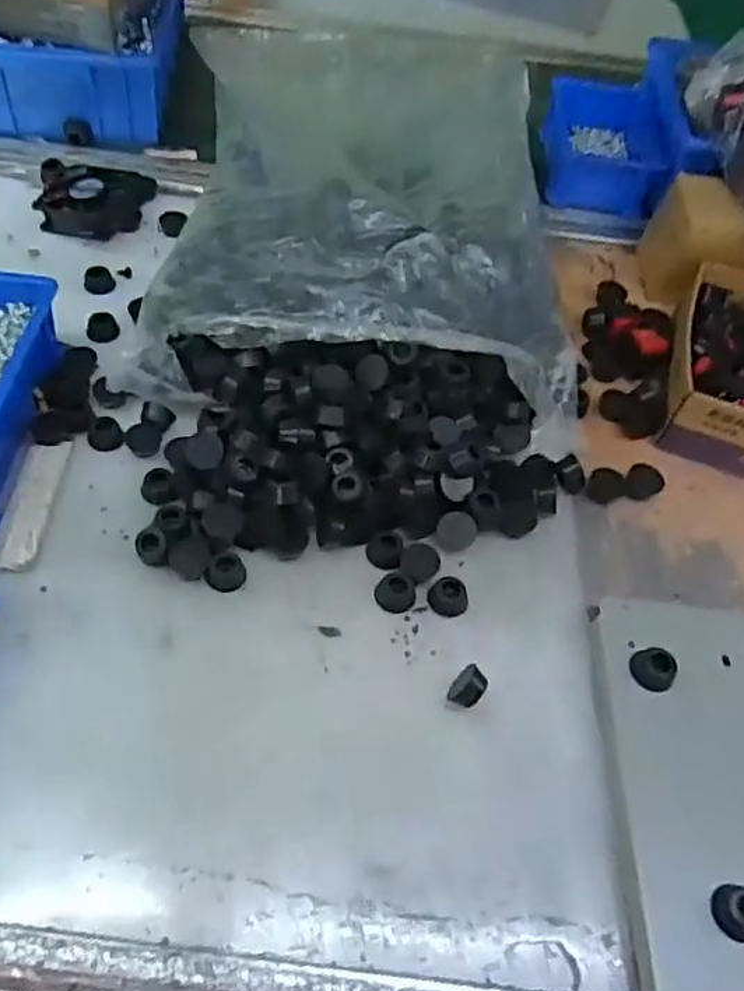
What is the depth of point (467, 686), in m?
0.44
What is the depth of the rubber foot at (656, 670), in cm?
44.8
